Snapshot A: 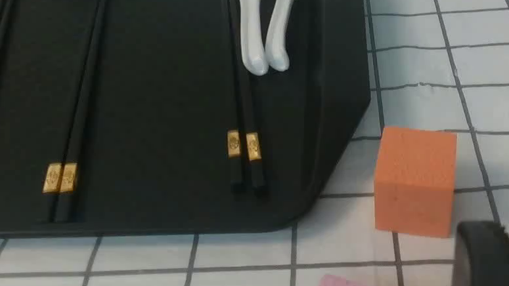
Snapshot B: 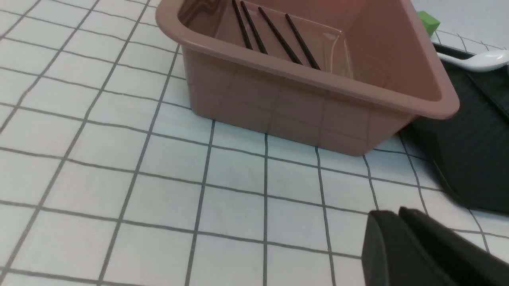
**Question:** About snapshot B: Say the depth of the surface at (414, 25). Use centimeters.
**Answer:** approx. 34.6 centimeters

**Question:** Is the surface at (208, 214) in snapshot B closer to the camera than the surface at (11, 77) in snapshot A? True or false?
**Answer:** true

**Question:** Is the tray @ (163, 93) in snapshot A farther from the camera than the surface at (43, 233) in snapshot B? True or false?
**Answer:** true

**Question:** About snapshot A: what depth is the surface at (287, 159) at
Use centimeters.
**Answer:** approx. 32.9 centimeters

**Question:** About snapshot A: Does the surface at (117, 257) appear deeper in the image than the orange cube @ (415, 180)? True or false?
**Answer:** true

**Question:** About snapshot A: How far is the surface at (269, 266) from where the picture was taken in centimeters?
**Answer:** approx. 28.4 centimeters

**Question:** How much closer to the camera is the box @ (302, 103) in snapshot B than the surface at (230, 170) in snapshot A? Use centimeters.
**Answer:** 5.4 centimeters

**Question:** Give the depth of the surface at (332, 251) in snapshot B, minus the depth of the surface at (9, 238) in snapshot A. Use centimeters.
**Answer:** -6.5 centimeters

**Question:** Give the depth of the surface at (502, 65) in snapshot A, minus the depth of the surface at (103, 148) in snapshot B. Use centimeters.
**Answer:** 9.8 centimeters

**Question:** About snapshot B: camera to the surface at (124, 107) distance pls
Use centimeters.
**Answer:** approx. 29.7 centimeters

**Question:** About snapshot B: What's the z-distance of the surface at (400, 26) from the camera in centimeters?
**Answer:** approx. 36.8 centimeters

